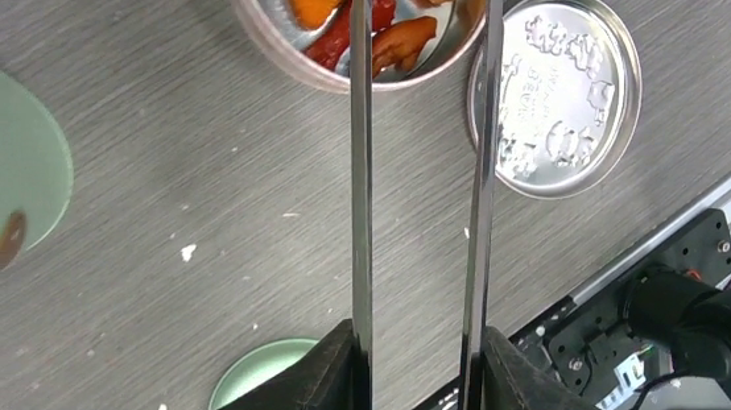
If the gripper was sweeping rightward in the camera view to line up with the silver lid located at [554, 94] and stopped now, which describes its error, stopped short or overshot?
Stopped short.
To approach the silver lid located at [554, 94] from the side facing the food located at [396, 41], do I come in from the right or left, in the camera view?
Left.
